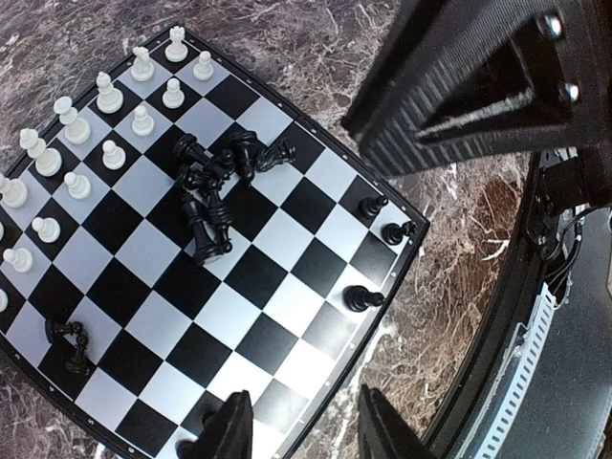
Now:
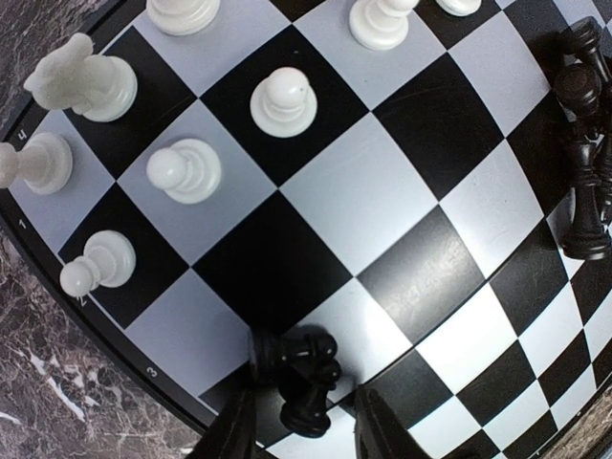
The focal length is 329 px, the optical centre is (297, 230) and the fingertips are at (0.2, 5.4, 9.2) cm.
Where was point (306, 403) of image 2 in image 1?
[75, 356]
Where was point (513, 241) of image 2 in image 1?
[163, 266]
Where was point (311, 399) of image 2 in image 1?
[76, 353]
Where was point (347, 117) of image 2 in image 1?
[72, 229]
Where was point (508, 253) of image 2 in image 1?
[161, 273]
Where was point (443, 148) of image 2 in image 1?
[112, 232]
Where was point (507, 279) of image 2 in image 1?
[165, 286]
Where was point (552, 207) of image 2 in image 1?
[187, 243]
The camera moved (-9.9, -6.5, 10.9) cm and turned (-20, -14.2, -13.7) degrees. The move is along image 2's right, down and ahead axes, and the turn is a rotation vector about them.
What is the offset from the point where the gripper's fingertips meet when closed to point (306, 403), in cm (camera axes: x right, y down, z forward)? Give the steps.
In image 1: (75, 356)
Lens distortion: significant, but it mostly cancels in the depth
Corrected for the turn = (75, 356) rotated by (20, 14.2, 13.7) degrees = (178, 191)
Parallax in y = 191 - 403 = -212 px
Pixels from centre = 191 - 230 = -39 px
Depth = (focal length * move down - pixels from centre * move ahead) / parallax = (329 * (-6.5) - (-39) * 10.9) / (-212) = (-2138.5 - (-425.1)) / (-212) = -1713.4 / (-212) = 8.1 cm
Right of the camera ≈ 0.2 cm
Down from the camera ≈ 4.7 cm
Offset = (right, down, depth) - fingertips = (0.2, 4.7, 8.1) - (0.2, 5.4, 9.2) = (0.0, -0.7, -1.1) cm
Between the fingers? maybe
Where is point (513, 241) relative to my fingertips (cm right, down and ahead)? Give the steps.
In image 1: (163, 266)
Lens distortion: too large to triangulate
Depth ≈ 9.1 cm
Right of the camera ≈ 7.0 cm
Down from the camera ≈ 0.3 cm
Offset = (right, down, depth) - fingertips = (7.0, 0.3, 9.1) - (0.2, 5.4, 9.2) = (6.8, -5.1, -0.1) cm
Between the fingers? no
